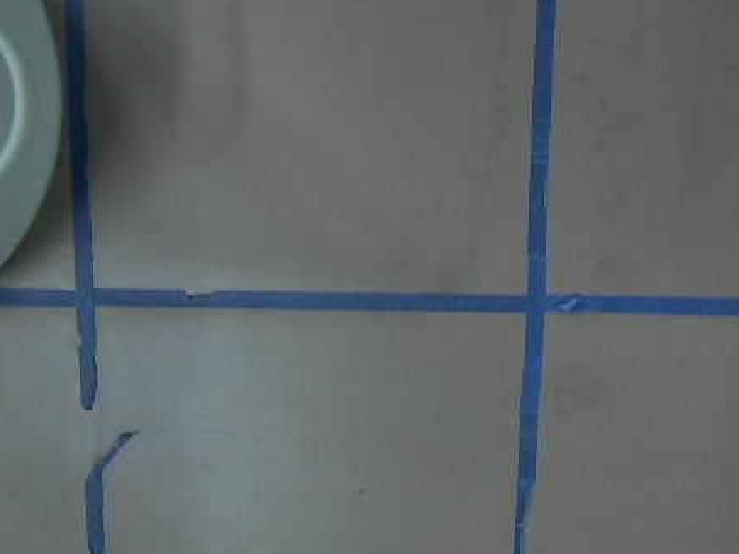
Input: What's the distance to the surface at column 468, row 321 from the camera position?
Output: ~42.5 cm.
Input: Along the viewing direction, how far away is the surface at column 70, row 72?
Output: ~42.7 cm.
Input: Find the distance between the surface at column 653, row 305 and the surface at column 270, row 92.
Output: ~23.2 cm.
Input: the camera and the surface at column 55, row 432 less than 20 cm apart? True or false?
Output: False.
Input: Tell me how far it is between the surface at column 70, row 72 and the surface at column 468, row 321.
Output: ~24.4 cm.
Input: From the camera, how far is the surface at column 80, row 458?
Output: ~45.1 cm.
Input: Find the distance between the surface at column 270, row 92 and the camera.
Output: ~42.0 cm.
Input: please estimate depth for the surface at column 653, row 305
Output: ~41.5 cm.
